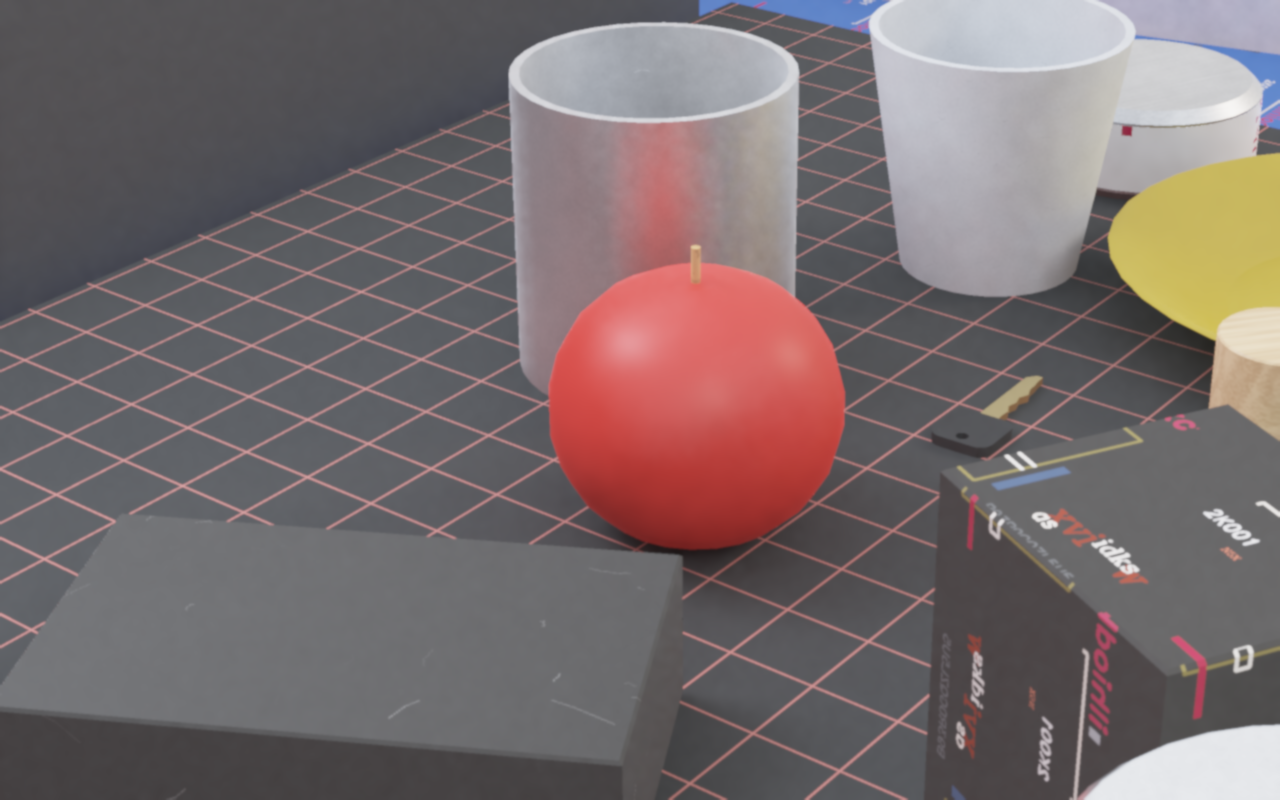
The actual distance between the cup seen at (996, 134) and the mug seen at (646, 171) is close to 14 cm.
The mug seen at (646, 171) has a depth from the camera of 71 cm.
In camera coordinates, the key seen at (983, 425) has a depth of 73 cm.
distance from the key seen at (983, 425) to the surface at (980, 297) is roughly 10 cm
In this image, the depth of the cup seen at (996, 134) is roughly 78 cm.
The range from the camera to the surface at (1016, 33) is 85 cm.
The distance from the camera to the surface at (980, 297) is 82 cm.
